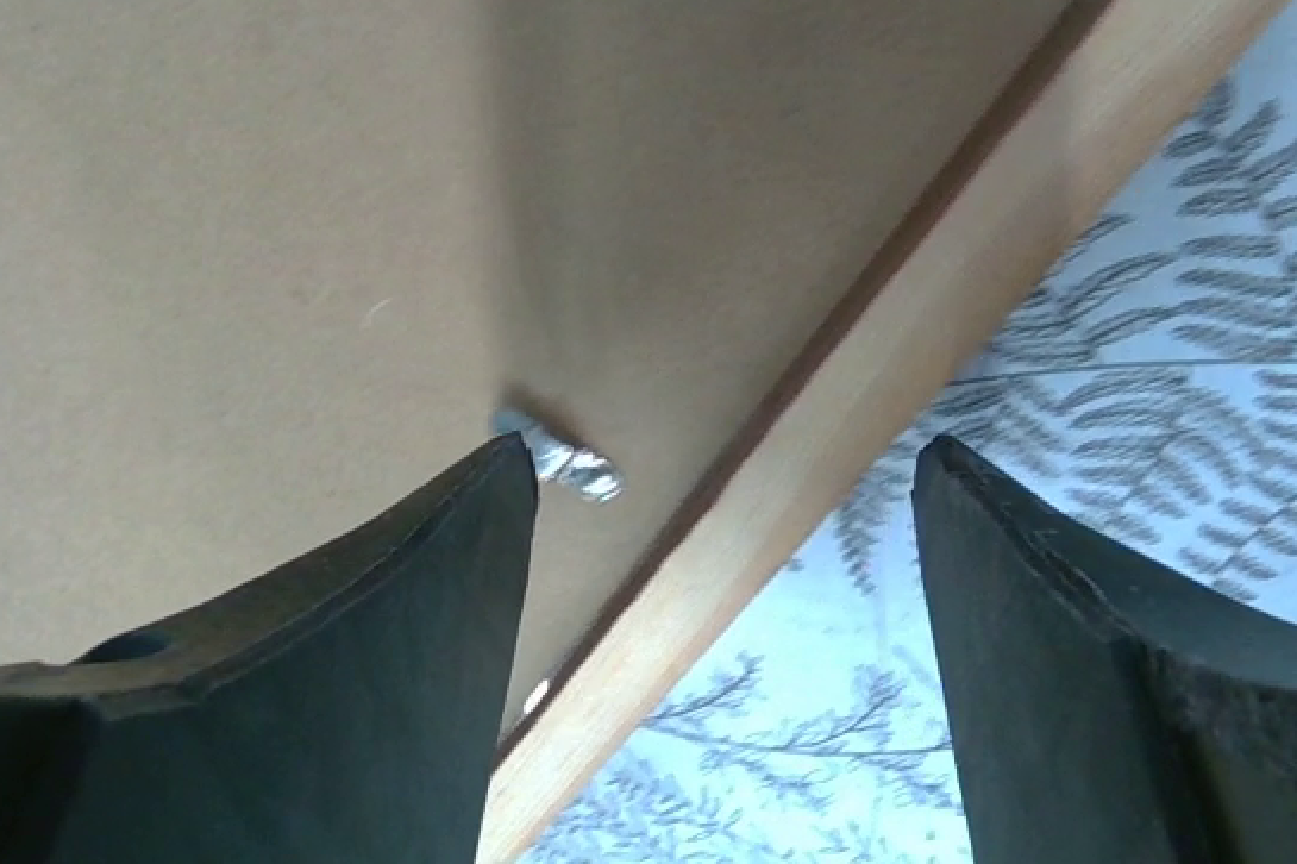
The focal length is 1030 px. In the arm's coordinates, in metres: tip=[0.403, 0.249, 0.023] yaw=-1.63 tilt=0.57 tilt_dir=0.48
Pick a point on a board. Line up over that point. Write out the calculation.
Board: pixel (136, 108)
Where the gripper would land: (754, 410)
Error right in the picture ≈ -0.109 m
Error up in the picture ≈ 0.044 m
Picture right, in the arm's axes = (cos(yaw), sin(yaw)) = (cos(-1.63), sin(-1.63)) = (-0.059, -0.998)
Picture up, in the arm's axes = (-sin(yaw), cos(yaw)) = (0.998, -0.059)
Move = error right × picture right + error up × picture up = -0.109 × (-0.059, -0.998) + 0.044 × (0.998, -0.059) = (0.050, 0.106) m
Target = tip + move = (0.403, 0.249) + (0.050, 0.106) = (0.453, 0.355) m
Distance to move = √(0.050² + 0.106²) = 0.117 m
Already lined up (within 0.02 m)? 0.117 ≥ 0.02, so no
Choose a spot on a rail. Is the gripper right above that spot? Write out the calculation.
Rail: pixel (1043, 158)
Where the gripper would land: (754, 410)
Error right in the picture ≈ 0.040 m
Error up in the picture ≈ 0.043 m
Picture right, in the arm's axes = (cos(yaw), sin(yaw)) = (cos(-1.63), sin(-1.63)) = (-0.059, -0.998)
Picture up, in the arm's axes = (-sin(yaw), cos(yaw)) = (0.998, -0.059)
Move = error right × picture right + error up × picture up = 0.040 × (-0.059, -0.998) + 0.043 × (0.998, -0.059) = (0.041, -0.042) m
Target = tip + move = (0.403, 0.249) + (0.041, -0.042) = (0.444, 0.207) m
Distance to move = √(0.041² + (-0.042)²) = 0.059 m
Lined up (within 0.02 m)? 0.059 ≥ 0.02, so no
